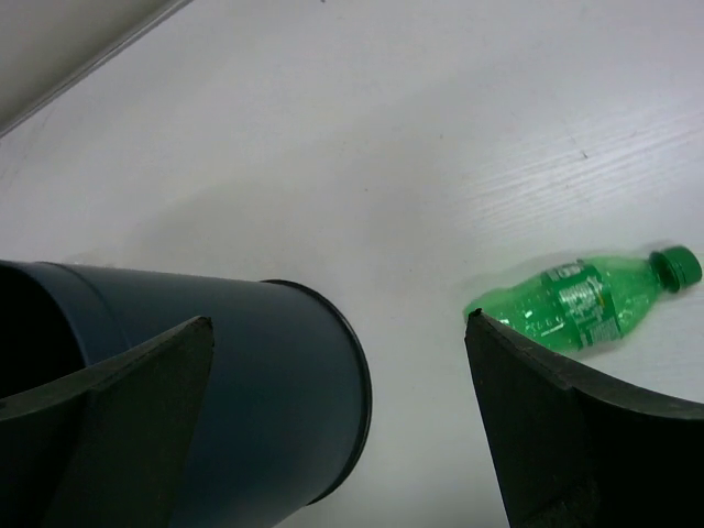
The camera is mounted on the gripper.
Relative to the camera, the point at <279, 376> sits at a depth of 29 centimeters.
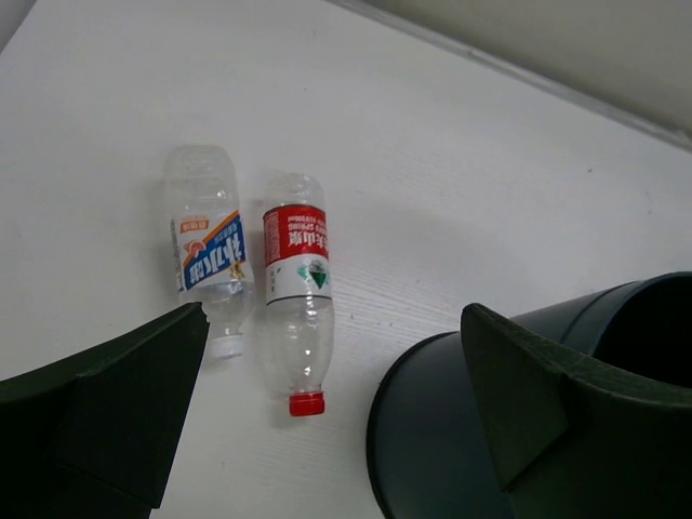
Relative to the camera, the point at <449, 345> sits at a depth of 36 centimeters.
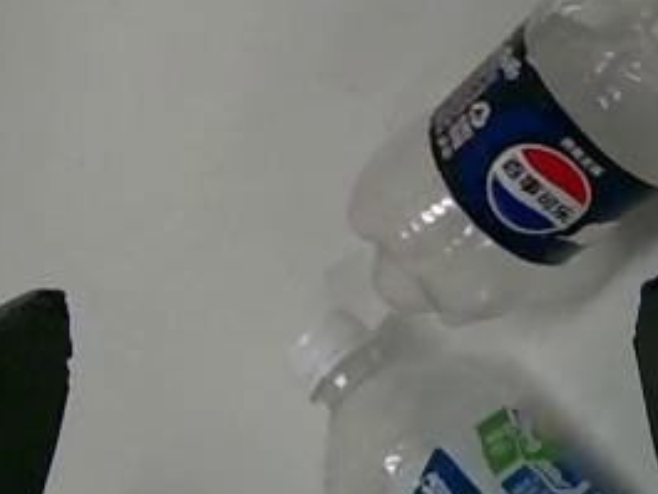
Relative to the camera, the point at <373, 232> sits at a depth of 28 centimeters.
